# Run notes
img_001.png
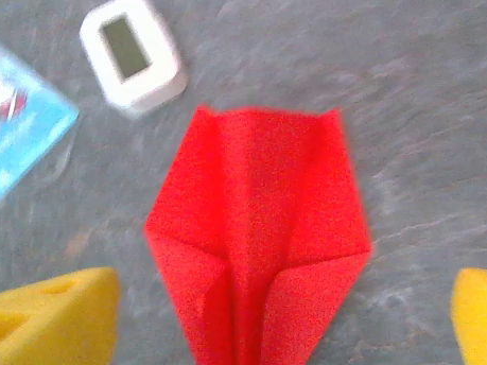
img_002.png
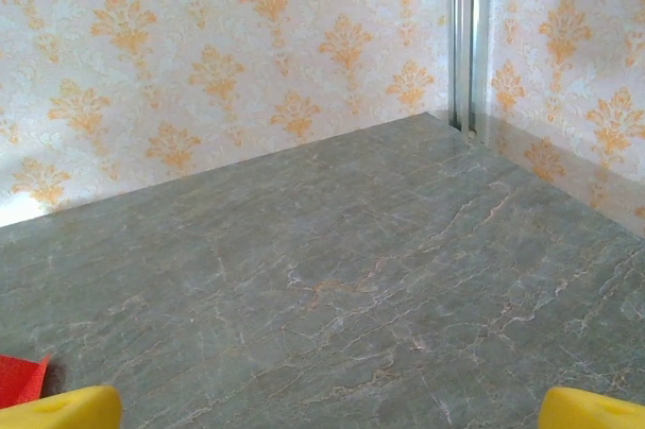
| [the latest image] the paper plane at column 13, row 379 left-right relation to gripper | Left. |
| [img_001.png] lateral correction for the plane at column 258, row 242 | Left. |
